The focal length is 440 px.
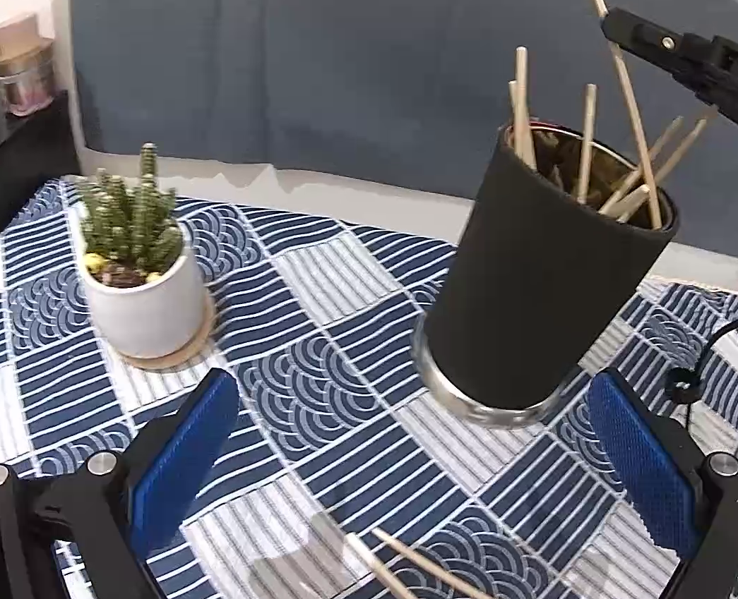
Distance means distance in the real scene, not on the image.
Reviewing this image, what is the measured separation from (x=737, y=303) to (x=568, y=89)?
34.3cm

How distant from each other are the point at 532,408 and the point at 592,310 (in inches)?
3.92

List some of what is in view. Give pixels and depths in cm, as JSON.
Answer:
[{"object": "white pot", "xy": [144, 303], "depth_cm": 21.1}, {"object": "blue-and-white patterned tablecloth", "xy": [299, 327], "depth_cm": 29.9}, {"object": "small cactus", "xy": [130, 214], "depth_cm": 20.5}, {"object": "grey-blue cloth backdrop", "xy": [384, 24], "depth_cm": 30.3}, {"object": "black cup", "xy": [543, 288], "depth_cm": 19.4}]

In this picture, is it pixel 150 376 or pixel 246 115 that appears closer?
pixel 150 376

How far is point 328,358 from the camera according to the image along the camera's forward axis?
0.940 ft

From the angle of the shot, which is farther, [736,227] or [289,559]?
[736,227]

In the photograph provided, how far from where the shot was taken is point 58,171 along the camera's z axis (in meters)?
0.377

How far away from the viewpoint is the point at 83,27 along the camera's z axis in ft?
0.983

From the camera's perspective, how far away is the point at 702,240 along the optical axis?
1.458 ft

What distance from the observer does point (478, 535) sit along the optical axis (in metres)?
0.217

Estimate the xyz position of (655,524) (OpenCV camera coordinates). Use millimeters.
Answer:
(57, 49, 67)

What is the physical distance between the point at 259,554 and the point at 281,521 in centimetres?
2.3

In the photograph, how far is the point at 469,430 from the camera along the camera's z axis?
0.266 metres

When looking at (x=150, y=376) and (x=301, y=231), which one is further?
(x=301, y=231)

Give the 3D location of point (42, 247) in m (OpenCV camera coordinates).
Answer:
(-0.284, -0.035, 0.297)

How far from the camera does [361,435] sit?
0.252 metres

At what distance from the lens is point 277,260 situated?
0.334 meters
